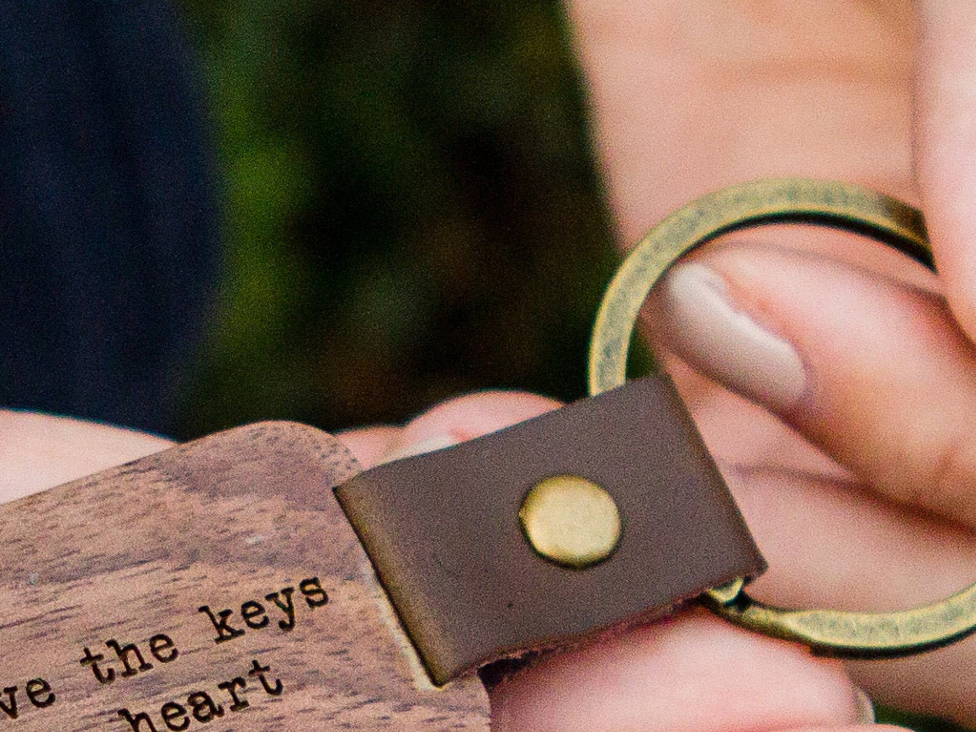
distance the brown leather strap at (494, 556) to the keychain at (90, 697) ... 1 inch
